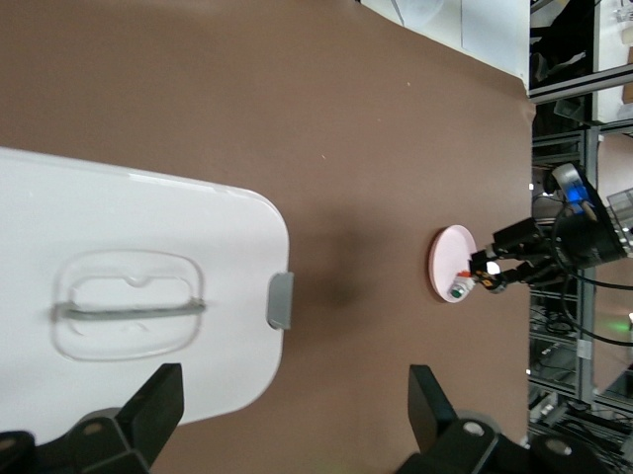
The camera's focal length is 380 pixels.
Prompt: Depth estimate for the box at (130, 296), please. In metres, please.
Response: 0.334 metres

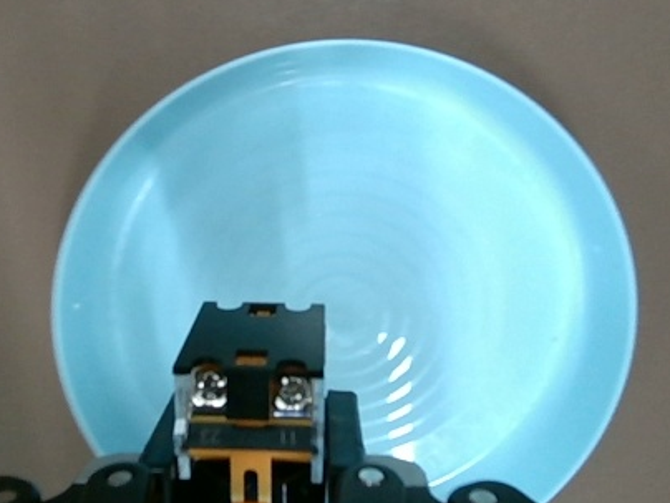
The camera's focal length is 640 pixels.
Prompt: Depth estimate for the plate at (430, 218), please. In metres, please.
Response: 0.215 metres

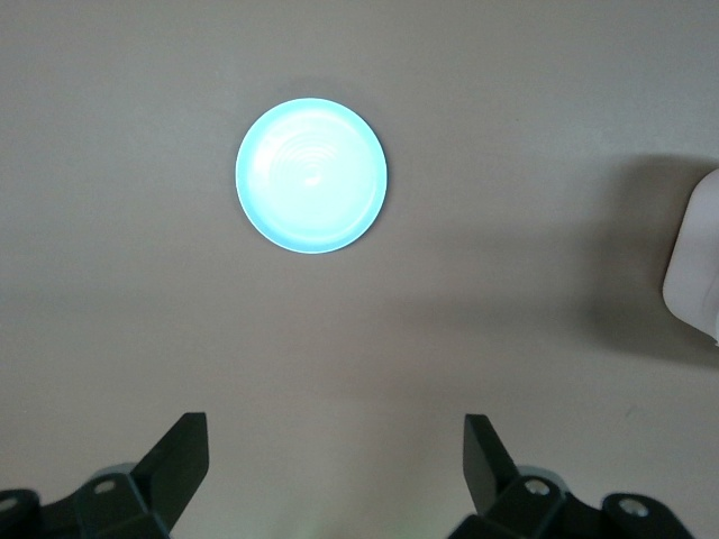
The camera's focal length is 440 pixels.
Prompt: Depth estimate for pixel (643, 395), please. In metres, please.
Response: 0.589 metres

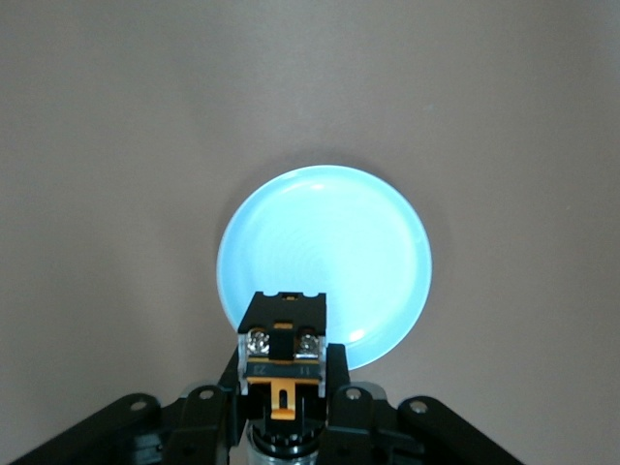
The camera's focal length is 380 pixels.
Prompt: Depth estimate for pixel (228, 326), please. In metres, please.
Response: 0.352 metres

